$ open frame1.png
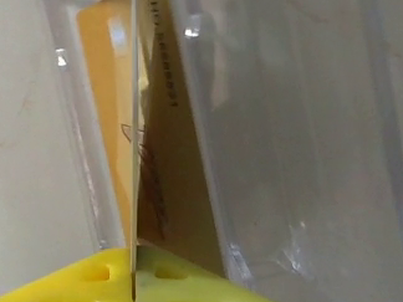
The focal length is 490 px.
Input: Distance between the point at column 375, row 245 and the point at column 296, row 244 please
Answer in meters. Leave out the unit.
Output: 0.023
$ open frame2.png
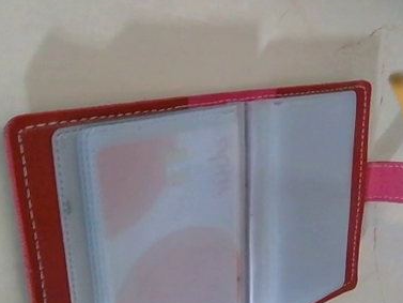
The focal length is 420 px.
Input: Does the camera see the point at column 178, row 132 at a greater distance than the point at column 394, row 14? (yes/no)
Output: No
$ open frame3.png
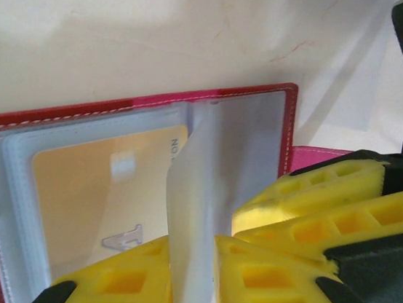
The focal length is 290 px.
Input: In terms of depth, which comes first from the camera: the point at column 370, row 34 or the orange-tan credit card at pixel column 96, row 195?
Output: orange-tan credit card at pixel column 96, row 195
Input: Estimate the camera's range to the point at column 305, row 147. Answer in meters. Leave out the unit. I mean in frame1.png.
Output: 0.152
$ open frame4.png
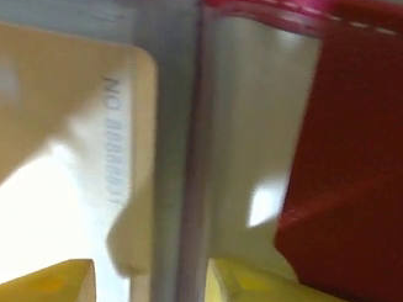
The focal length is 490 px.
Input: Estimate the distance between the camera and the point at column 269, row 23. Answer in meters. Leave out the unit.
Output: 0.064
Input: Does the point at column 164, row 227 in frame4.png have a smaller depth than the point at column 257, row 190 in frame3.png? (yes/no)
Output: Yes
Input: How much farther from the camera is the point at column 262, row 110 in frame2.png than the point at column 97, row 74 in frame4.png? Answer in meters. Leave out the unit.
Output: 0.088
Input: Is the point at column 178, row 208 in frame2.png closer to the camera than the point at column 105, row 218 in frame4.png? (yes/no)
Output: No
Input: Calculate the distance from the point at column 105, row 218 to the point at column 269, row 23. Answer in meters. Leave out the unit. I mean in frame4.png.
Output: 0.043
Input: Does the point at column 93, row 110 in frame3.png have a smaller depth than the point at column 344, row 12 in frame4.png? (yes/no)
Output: No
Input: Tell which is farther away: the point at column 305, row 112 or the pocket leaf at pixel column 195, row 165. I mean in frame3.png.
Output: point at column 305, row 112
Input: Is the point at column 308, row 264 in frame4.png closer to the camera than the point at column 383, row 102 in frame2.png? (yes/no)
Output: Yes
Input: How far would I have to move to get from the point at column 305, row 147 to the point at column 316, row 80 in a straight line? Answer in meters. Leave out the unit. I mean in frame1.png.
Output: 0.020
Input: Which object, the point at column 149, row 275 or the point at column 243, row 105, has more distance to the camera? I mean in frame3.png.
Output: point at column 243, row 105
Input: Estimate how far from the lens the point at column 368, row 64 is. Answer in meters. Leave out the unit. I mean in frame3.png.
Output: 0.234
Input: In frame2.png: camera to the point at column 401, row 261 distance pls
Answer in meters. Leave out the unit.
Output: 0.261
